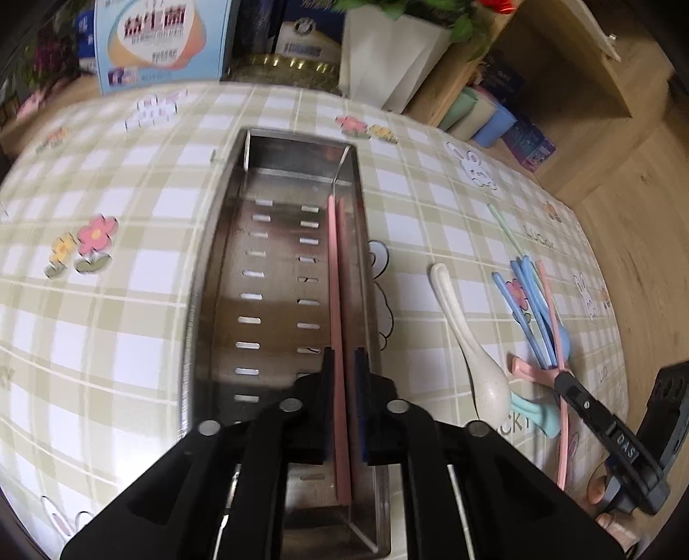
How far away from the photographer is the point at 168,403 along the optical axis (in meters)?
0.118

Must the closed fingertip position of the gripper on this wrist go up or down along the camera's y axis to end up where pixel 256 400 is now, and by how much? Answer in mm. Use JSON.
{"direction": "down", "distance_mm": 31}

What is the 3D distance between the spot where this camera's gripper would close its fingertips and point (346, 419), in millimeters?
47

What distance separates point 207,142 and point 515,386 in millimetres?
377

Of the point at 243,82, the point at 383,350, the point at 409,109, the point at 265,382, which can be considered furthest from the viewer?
the point at 409,109

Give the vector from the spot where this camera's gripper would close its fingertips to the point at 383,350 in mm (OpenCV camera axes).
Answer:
(28, 8, 44)

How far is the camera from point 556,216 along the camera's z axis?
1.375 ft

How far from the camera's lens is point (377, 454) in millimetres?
66

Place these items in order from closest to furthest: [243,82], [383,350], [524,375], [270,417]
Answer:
[270,417] < [383,350] < [524,375] < [243,82]

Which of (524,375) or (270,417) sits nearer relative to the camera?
(270,417)

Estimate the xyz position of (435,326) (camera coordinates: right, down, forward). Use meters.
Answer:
(0.072, 0.031, 0.196)

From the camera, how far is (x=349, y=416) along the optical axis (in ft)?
0.472

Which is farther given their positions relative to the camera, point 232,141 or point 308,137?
point 232,141

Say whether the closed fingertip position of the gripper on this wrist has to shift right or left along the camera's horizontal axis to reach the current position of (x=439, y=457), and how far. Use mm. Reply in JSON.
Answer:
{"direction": "right", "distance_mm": 26}

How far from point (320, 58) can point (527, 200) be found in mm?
521

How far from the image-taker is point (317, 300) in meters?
0.174

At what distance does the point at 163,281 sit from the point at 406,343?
173mm

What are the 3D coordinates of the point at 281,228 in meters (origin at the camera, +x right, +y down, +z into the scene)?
(-0.045, -0.043, 0.190)

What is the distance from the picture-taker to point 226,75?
31.4 centimetres

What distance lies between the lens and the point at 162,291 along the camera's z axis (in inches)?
5.64

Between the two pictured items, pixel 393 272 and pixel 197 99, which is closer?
pixel 393 272

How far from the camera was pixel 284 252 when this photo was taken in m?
0.182

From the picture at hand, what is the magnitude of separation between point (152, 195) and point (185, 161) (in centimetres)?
4.7

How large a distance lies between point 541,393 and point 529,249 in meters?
0.198

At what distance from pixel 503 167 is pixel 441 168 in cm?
21.7

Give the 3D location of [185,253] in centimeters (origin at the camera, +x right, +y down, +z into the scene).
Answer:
(-10.8, -2.2, 15.9)

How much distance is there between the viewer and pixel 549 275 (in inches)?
11.69
